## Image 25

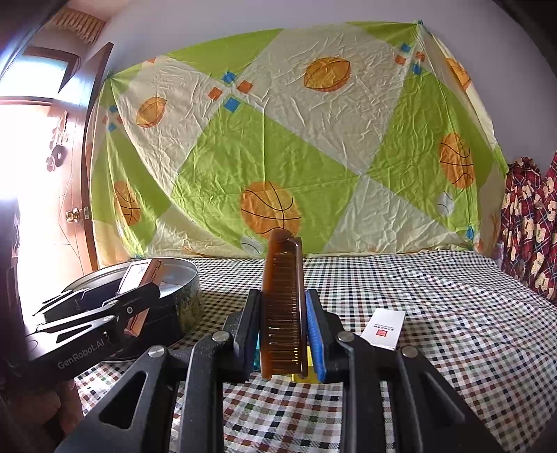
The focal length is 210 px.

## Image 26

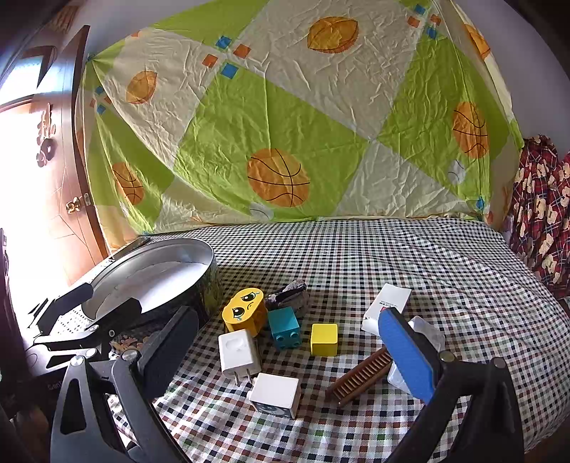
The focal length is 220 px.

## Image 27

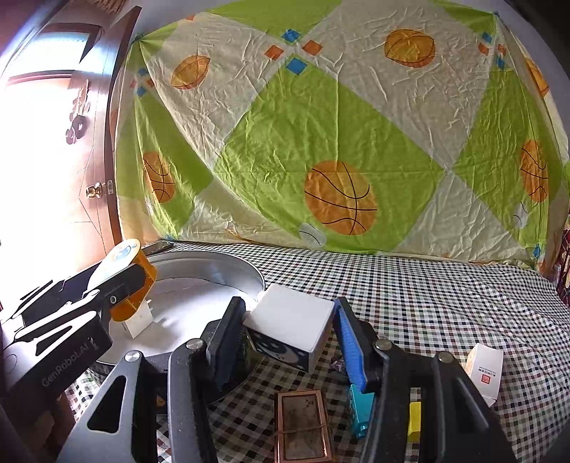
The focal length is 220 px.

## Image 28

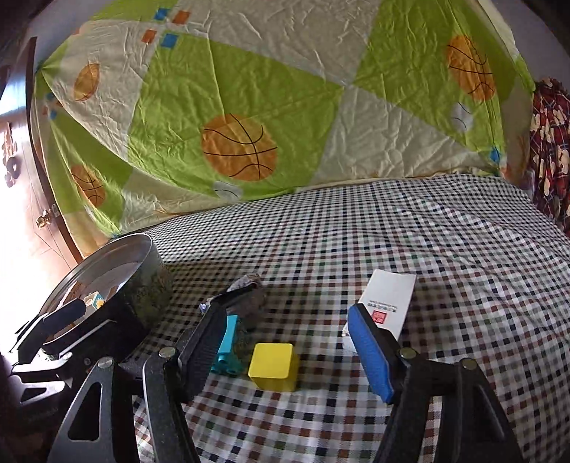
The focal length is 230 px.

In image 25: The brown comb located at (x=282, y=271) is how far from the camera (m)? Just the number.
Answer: 0.125
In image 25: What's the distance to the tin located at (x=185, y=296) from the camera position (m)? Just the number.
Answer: 0.248
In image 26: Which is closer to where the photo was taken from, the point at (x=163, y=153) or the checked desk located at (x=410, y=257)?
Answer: checked desk located at (x=410, y=257)
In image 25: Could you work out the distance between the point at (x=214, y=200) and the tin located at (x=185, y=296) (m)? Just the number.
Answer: 0.354
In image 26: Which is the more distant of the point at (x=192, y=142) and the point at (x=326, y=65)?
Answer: point at (x=192, y=142)
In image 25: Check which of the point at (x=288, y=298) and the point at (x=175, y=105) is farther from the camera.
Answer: point at (x=175, y=105)
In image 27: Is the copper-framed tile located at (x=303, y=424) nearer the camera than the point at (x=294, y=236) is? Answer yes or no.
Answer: Yes.
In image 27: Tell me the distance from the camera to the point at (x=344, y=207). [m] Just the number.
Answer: 0.439
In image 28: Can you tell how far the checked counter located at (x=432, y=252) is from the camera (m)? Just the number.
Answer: 0.225
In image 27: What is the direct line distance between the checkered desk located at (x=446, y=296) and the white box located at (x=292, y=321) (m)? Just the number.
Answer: 0.334
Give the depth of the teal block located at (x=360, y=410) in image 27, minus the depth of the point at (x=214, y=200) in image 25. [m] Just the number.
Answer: -0.430
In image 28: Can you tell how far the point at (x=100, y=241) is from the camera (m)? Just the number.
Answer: 0.625
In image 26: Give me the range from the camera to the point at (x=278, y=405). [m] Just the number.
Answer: 0.143
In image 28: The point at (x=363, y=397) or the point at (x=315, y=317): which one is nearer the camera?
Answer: point at (x=363, y=397)
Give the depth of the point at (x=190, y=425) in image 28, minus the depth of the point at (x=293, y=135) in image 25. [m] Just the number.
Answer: -0.372
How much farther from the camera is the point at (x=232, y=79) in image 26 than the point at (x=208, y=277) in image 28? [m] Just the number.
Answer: 0.123
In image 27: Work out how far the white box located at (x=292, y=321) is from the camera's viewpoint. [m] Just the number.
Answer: 0.101
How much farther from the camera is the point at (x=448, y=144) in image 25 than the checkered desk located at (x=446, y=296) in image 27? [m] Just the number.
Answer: 0.115
